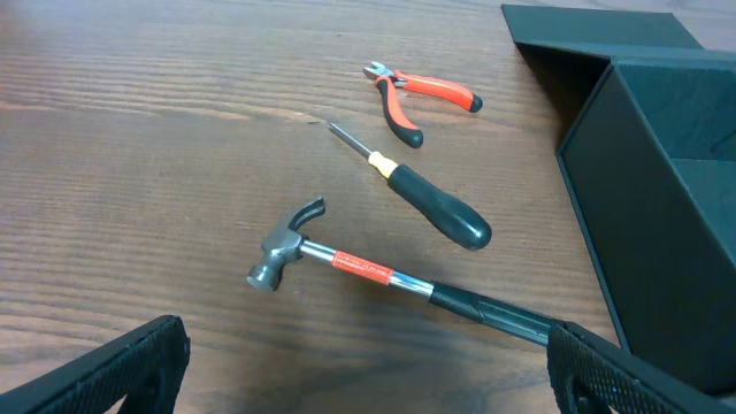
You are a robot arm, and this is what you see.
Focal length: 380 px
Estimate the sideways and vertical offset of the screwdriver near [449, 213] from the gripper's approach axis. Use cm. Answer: right by 4.9 centimeters / down by 3.3 centimeters
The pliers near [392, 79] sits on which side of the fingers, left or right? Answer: right
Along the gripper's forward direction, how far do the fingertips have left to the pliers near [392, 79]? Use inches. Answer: 10.5 inches
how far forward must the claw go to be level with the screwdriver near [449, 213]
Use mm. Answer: 136 millimeters
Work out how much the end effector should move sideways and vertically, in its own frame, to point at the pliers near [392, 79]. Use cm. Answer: right by 1.9 centimeters / up by 3.0 centimeters
